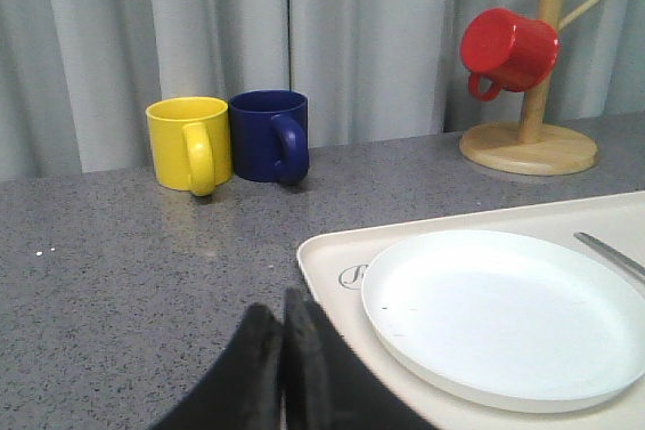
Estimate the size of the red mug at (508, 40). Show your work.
Real span ≈ 8.6 cm
Edges: (501, 7), (519, 90)
Span in the image = √((519 - 501)² + (90 - 7)²) = 85 px
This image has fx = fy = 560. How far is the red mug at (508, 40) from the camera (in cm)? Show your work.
Distance from the camera = focal length × real span / span in the image = 560 × 8.6 / 85 = 56.7 cm
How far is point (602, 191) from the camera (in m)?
0.56
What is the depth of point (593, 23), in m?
0.71
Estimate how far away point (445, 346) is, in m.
0.37
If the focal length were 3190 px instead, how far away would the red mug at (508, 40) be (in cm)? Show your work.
Distance from the camera = focal length × real span / span in the image = 3190 × 8.6 / 85 = 322.8 cm
